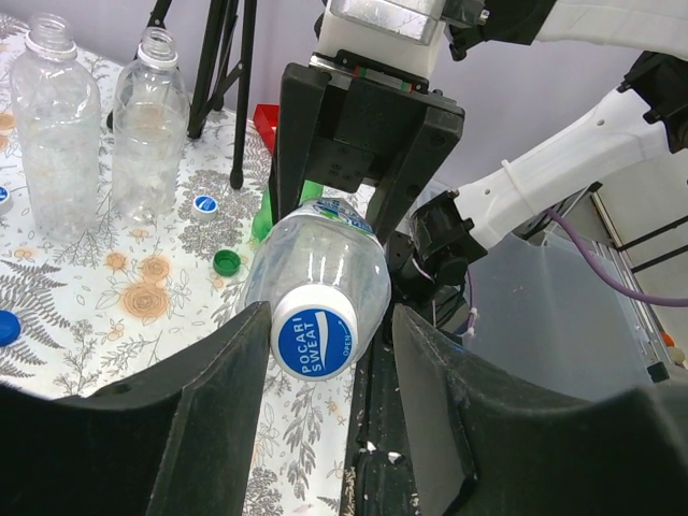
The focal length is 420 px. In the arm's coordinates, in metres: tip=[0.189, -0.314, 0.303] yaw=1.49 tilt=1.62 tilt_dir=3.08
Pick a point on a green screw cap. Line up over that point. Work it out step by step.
Green screw cap: pixel (226, 260)
Spot straight below the gripper: (331, 312)
Gap right in the picture: about -0.031 m
Gap up in the picture: about 0.243 m
Picture right, in the arm's axes = (cos(yaw), sin(yaw)) = (cos(1.49), sin(1.49)) = (0.081, 0.997)
Picture up, in the arm's axes = (-sin(yaw), cos(yaw)) = (-0.997, 0.081)
Move = gap right * picture right + gap up * picture up = -0.031 * (0.081, 0.997) + 0.243 * (-0.997, 0.081) = (-0.245, -0.011) m
Goal = tip + move = (0.189, -0.314) + (-0.245, -0.011) = (-0.056, -0.325) m
Length of the move = sqrt((-0.245)^2 + (-0.011)^2) = 0.245 m
Lined up before moving (within 0.02 m)? 0.245 >= 0.02, so no
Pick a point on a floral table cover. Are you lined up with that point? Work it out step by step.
Floral table cover: pixel (109, 301)
Spot straight below the gripper: (331, 312)
Gap right in the picture: about -0.129 m
Gap up in the picture: about 0.159 m
Picture right, in the arm's axes = (cos(yaw), sin(yaw)) = (cos(1.49), sin(1.49)) = (0.081, 0.997)
Picture up, in the arm's axes = (-sin(yaw), cos(yaw)) = (-0.997, 0.081)
Move = gap right * picture right + gap up * picture up = -0.129 * (0.081, 0.997) + 0.159 * (-0.997, 0.081) = (-0.169, -0.116) m
Goal = tip + move = (0.189, -0.314) + (-0.169, -0.116) = (0.020, -0.430) m
Length of the move = sqrt((-0.169)^2 + (-0.116)^2) = 0.205 m
Lined up (within 0.02 m)? 0.205 >= 0.02, so no
